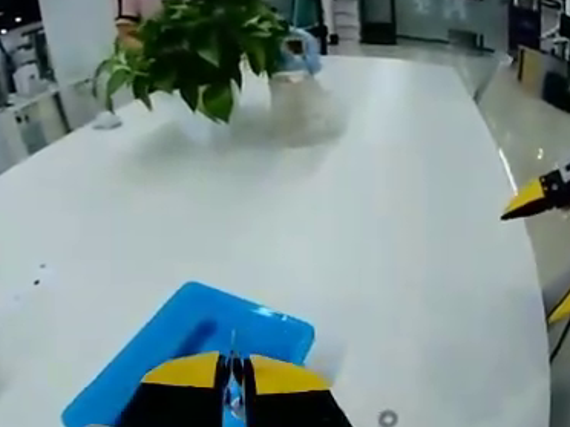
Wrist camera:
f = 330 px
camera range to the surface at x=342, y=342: 27.5 cm
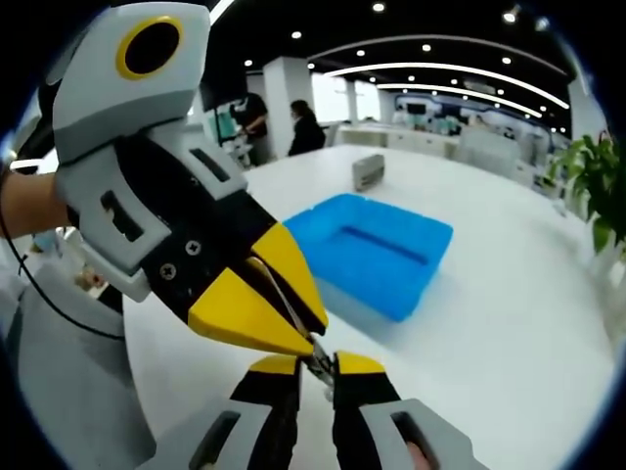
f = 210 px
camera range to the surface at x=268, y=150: 223.0 cm
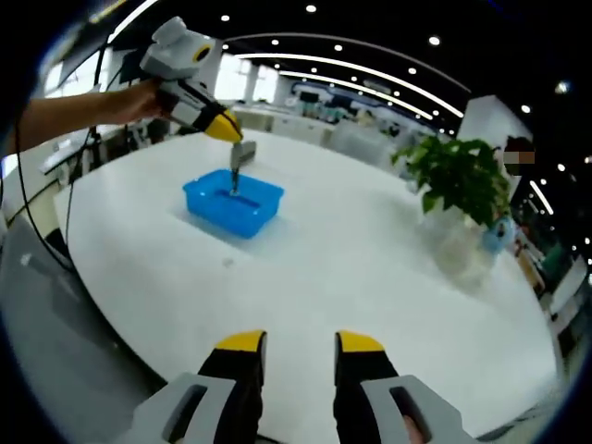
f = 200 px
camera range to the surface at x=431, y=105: 349.1 cm
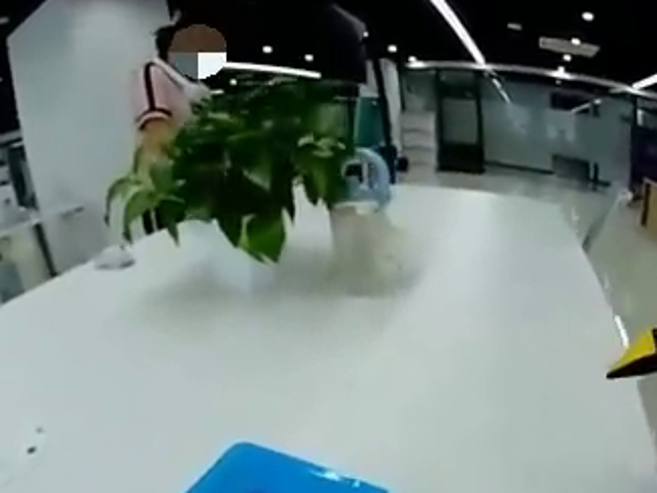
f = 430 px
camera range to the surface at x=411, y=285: 68.7 cm
